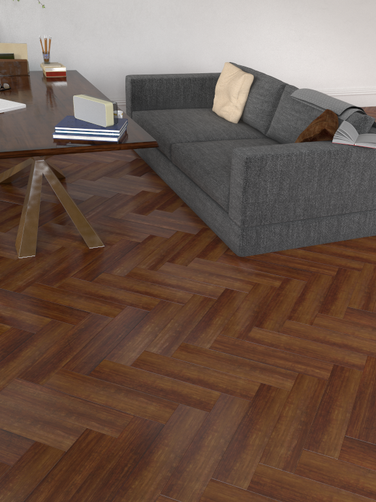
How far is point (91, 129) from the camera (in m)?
3.175
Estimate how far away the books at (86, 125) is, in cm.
317.6
